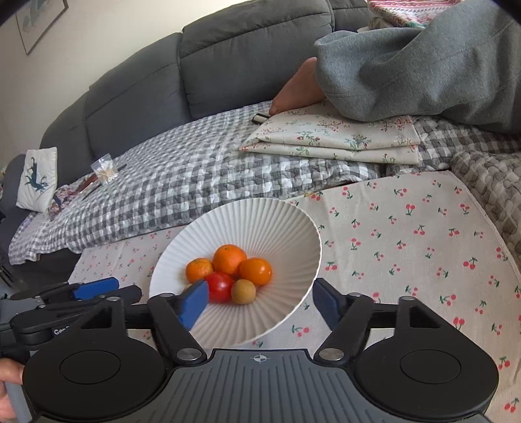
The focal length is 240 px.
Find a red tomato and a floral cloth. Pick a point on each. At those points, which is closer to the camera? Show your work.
Red tomato: at (219, 282), depth ≈ 25.8 cm
Floral cloth: at (313, 131), depth ≈ 38.1 cm
Depths: 25.8 < 38.1
Answer: red tomato
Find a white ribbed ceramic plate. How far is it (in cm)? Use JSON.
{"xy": [270, 229], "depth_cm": 30.9}
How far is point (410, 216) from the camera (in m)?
0.262
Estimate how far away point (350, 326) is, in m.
0.069
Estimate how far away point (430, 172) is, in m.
0.281
